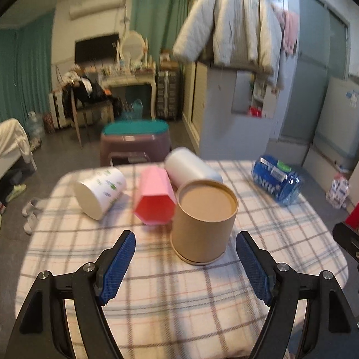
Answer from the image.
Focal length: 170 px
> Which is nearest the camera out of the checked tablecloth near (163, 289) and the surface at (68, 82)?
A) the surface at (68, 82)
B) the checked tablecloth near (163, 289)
B
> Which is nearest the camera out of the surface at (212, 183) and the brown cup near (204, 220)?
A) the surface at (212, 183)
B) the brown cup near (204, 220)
B
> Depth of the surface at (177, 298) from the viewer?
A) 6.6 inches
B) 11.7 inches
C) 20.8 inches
A
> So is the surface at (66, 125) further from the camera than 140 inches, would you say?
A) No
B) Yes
A
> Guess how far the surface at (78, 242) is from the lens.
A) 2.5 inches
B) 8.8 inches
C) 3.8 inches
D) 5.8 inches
B
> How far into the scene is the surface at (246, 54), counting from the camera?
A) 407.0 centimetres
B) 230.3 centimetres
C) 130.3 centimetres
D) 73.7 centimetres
D
